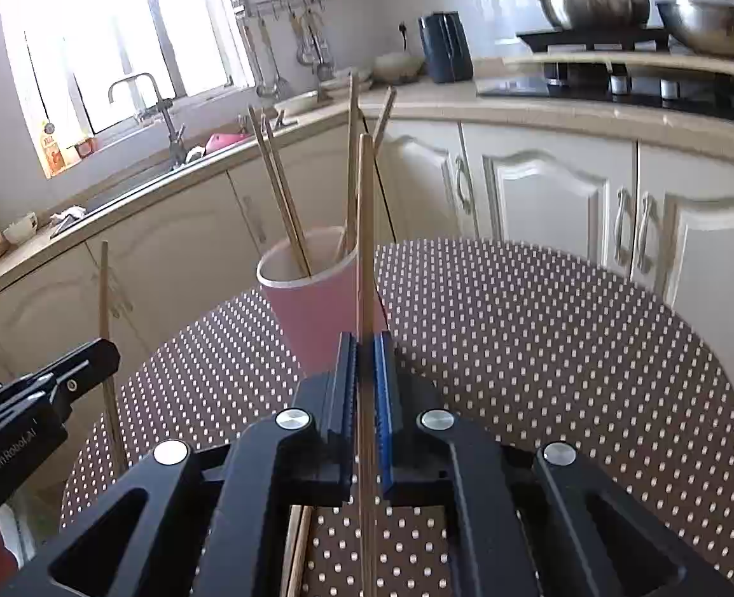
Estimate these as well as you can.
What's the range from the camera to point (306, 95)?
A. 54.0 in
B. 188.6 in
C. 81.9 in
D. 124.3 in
A
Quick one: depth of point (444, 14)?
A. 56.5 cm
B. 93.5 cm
B
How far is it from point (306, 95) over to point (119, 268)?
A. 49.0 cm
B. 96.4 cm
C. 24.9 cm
B
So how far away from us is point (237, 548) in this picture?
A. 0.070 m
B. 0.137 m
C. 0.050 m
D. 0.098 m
C
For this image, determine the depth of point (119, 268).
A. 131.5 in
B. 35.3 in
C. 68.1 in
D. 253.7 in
B
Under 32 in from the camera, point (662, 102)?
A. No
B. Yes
B
